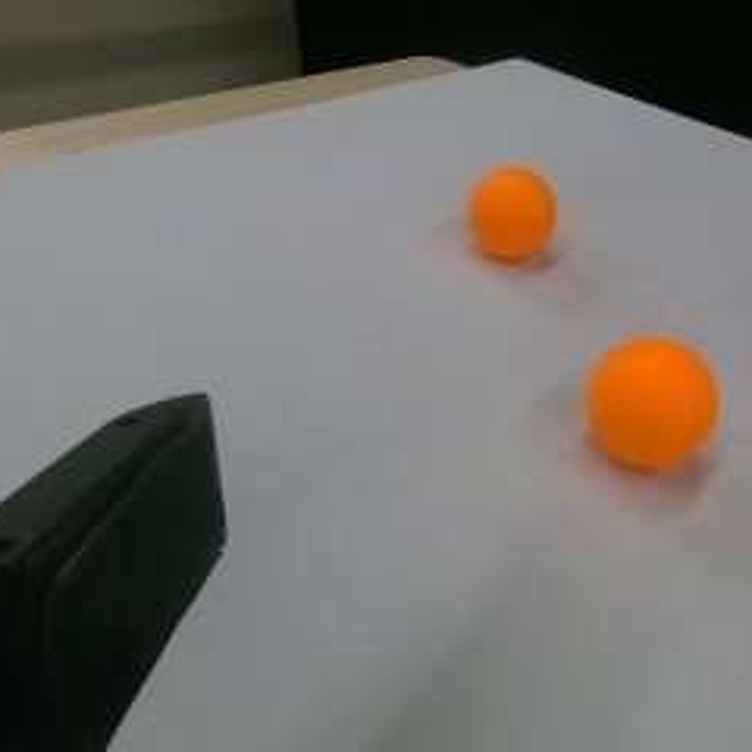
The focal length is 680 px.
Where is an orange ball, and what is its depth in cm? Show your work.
Position in the image: (653, 399)
Edges: (651, 339), (651, 468)
Apparent size = 468 - 339 = 129 px
Real size: about 3.8 cm
Distance = focal length * real size / apparent size = 680 * 3.8 / 129 = 20.0 cm
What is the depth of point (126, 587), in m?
0.067
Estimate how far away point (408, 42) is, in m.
1.218
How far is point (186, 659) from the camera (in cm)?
15.5
